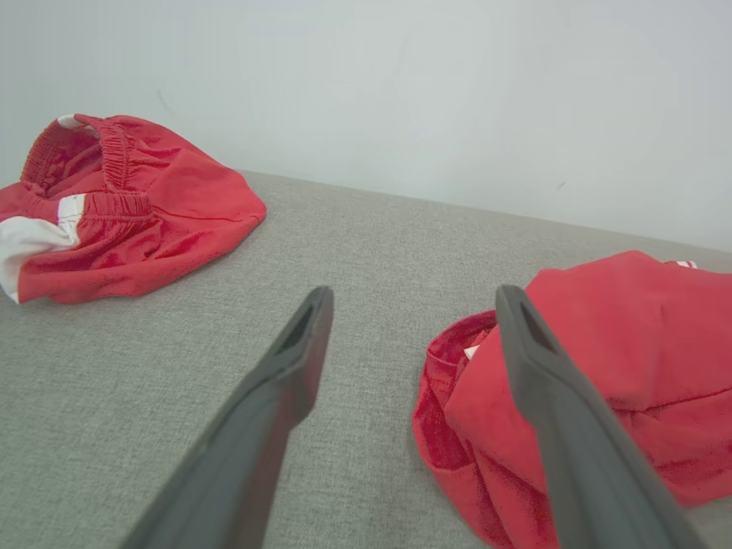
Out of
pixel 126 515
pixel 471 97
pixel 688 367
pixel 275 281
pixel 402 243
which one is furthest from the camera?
pixel 471 97

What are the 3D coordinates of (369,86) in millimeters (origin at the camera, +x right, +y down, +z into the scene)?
(7, -261, 572)

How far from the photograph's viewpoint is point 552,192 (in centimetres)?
61.4

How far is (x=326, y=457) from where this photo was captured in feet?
0.643

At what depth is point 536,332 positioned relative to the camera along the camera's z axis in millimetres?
88

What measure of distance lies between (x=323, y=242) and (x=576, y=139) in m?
0.442

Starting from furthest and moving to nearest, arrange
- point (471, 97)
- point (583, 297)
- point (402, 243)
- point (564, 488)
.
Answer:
point (471, 97)
point (402, 243)
point (583, 297)
point (564, 488)

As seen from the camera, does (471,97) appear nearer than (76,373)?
No

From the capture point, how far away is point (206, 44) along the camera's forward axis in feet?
1.876

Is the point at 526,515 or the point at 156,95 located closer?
the point at 526,515

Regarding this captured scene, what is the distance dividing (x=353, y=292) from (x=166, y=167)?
208 mm

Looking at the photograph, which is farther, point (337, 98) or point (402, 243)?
point (337, 98)

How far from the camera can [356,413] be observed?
214 mm

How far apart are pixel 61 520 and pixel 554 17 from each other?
65.1cm

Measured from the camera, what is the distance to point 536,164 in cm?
59.4

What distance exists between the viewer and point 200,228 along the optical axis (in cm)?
32.7

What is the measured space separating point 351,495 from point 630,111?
61.8 cm

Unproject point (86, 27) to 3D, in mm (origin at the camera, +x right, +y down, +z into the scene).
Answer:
(-376, -333, 579)

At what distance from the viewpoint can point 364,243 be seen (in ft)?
1.146

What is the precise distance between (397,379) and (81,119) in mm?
341

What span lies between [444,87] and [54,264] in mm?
492

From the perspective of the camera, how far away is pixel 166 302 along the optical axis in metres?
0.271

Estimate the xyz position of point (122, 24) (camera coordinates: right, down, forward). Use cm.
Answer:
(-32.3, -33.3, 57.2)
